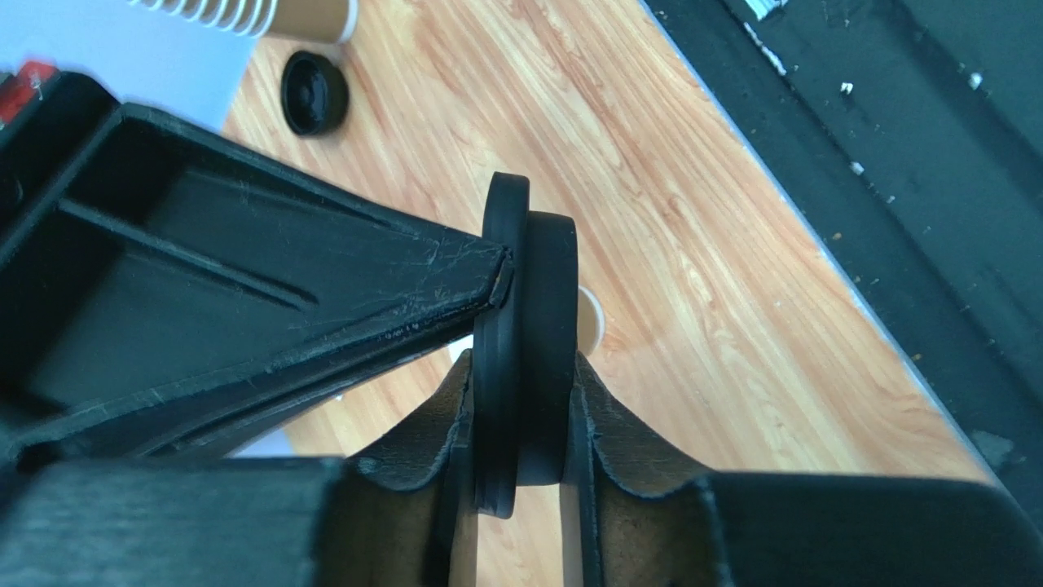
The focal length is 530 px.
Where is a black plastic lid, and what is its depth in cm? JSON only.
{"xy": [313, 92], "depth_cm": 57.1}
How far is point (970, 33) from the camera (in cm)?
25.5
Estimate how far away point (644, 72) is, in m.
0.36
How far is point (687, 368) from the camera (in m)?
0.37
